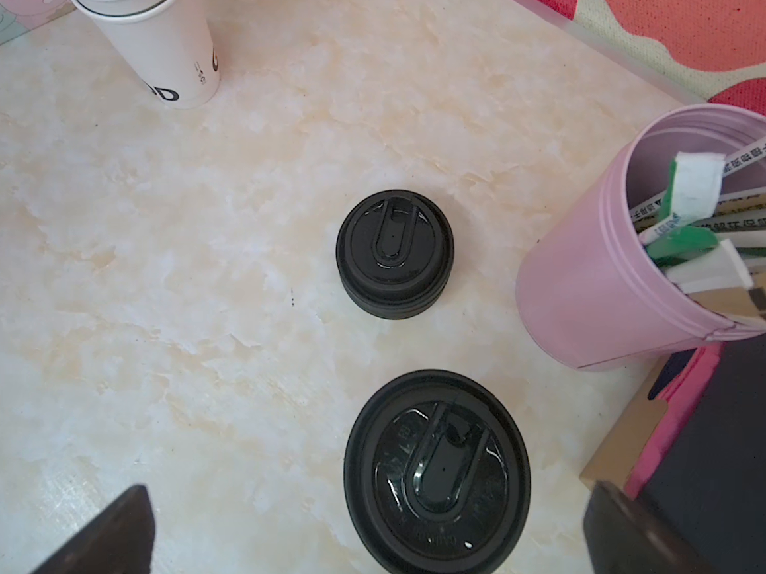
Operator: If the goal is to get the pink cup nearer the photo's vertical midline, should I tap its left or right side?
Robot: right
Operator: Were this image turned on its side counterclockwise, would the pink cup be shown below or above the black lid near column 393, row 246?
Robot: above
